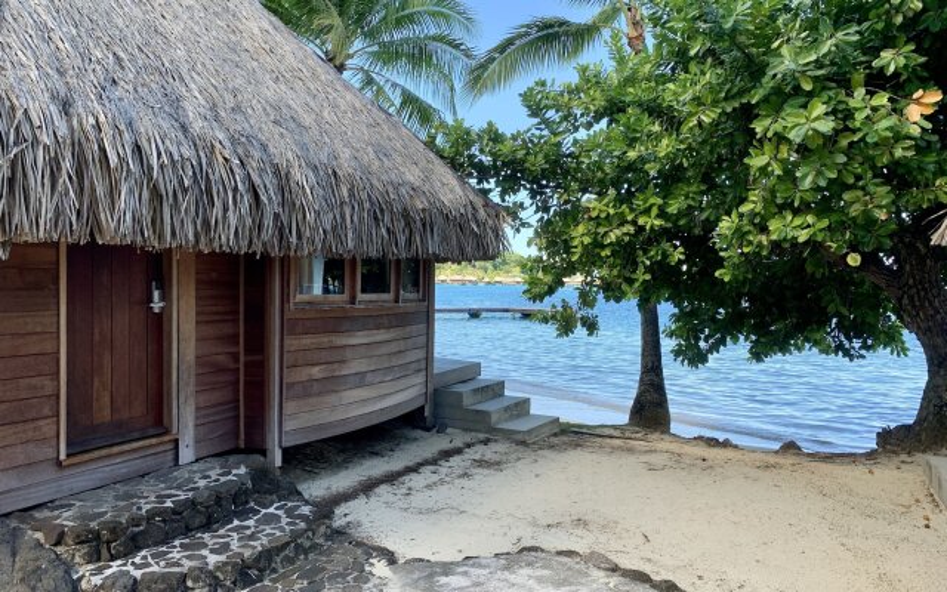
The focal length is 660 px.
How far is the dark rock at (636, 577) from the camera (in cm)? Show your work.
Edges: (618, 572), (653, 580)
Physical size ≈ 18.8 cm
Apparent size = √((653 − 618)² + (580 − 572)²) = 36 px
Depth = focal length × physical size / apparent size = 660 × 18.8 / 36 = 344.7 cm
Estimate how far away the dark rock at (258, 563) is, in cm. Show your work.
Edges: (243, 565), (272, 565)
Physical size ≈ 15.2 cm
Apparent size = 272 − 243 = 29 px
Depth = focal length × physical size / apparent size = 660 × 15.2 / 29 = 345.9 cm
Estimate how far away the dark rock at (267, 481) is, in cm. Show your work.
Edges: (250, 479), (281, 479)
Physical size ≈ 21.1 cm
Apparent size = 281 − 250 = 31 px
Depth = focal length × physical size / apparent size = 660 × 21.1 / 31 = 449.2 cm
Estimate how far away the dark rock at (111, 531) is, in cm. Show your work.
Edges: (98, 530), (128, 530)
Physical size ≈ 15.3 cm
Apparent size = 128 − 98 = 30 px
Depth = focal length × physical size / apparent size = 660 × 15.3 / 30 = 336.6 cm
